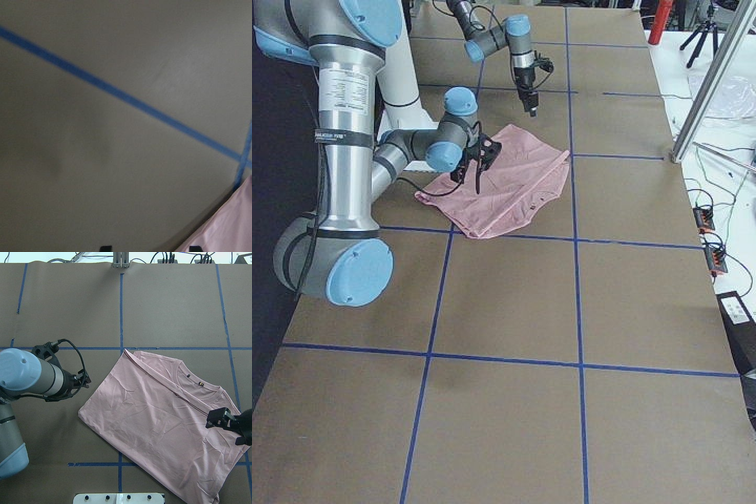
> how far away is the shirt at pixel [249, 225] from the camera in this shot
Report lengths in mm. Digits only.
290
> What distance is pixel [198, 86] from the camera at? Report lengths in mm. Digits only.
287
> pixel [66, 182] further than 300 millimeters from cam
No.
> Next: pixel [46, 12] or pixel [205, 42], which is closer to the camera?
pixel [46, 12]
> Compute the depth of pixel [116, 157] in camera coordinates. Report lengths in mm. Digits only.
244
